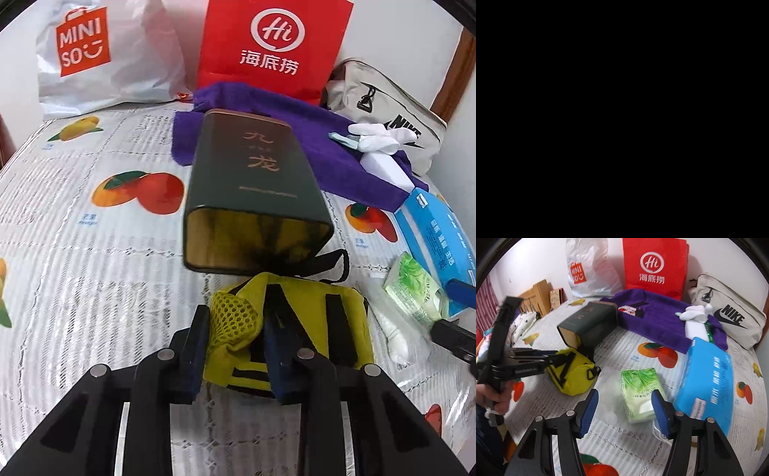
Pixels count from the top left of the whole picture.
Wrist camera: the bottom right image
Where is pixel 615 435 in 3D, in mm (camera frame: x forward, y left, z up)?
(129, 13, -99)

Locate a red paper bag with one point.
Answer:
(653,264)

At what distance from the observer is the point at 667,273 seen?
10.56 inches

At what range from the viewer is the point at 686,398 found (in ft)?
0.344

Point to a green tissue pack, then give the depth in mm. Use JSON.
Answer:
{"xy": [639, 391], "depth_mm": 145}

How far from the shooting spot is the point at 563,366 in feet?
0.622

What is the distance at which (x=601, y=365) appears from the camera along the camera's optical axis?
0.205 metres

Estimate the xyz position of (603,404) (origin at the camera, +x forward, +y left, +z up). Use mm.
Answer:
(159, 32, -62)

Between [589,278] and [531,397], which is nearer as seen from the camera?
[531,397]

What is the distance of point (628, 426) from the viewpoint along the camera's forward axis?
0.137 meters

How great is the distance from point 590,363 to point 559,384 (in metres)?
0.065

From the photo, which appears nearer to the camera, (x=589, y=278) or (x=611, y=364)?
(x=611, y=364)

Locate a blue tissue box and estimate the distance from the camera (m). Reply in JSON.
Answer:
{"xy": [708, 384], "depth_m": 0.108}

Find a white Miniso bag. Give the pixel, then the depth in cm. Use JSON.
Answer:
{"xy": [590, 269], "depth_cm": 28.6}

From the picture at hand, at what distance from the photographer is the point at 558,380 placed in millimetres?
165

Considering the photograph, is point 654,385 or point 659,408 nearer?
point 659,408

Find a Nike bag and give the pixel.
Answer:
(732,316)

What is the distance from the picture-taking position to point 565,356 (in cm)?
19.3

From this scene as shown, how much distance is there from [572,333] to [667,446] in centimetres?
23.3

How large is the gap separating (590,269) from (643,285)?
20.8 centimetres

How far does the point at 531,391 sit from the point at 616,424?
184 millimetres

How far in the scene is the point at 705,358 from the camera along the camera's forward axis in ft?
0.440

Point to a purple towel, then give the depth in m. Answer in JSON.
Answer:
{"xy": [659, 320], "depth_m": 0.281}
